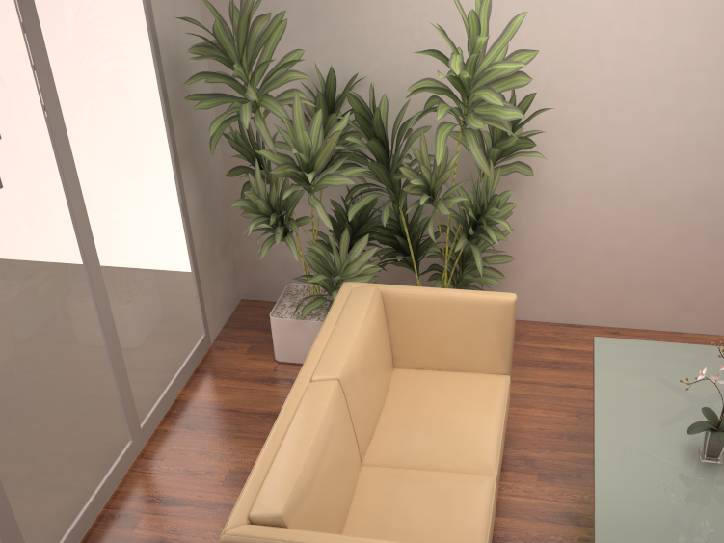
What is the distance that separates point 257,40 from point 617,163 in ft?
6.70

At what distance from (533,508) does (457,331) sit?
3.03 ft

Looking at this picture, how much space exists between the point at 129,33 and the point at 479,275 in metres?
2.19

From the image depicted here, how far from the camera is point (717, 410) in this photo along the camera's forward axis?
358 centimetres

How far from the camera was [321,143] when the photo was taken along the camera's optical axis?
4.41m

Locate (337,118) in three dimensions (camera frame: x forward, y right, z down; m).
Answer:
(4.97, -0.13, -0.85)

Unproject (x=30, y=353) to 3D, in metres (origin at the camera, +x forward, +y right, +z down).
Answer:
(3.41, -1.32, 0.33)

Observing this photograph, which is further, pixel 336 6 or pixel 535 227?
pixel 535 227

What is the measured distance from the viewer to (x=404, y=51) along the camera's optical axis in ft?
15.7

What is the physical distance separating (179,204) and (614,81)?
2.40 metres

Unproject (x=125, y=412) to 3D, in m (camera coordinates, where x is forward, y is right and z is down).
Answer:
(4.19, -1.17, 0.69)

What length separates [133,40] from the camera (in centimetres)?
418

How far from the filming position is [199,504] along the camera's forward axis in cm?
400

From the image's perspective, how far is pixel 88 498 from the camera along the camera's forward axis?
12.7ft

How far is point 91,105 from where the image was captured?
383 centimetres

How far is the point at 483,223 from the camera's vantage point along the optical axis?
4418mm

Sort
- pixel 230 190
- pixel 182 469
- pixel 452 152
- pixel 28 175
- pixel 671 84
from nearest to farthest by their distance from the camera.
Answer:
1. pixel 28 175
2. pixel 182 469
3. pixel 671 84
4. pixel 452 152
5. pixel 230 190

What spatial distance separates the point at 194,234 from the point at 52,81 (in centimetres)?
156

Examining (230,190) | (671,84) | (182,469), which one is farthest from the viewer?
(230,190)

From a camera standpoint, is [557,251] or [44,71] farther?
[557,251]

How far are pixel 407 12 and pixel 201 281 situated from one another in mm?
1887

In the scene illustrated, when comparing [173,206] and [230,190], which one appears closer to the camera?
[173,206]

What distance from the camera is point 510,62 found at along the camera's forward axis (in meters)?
3.89
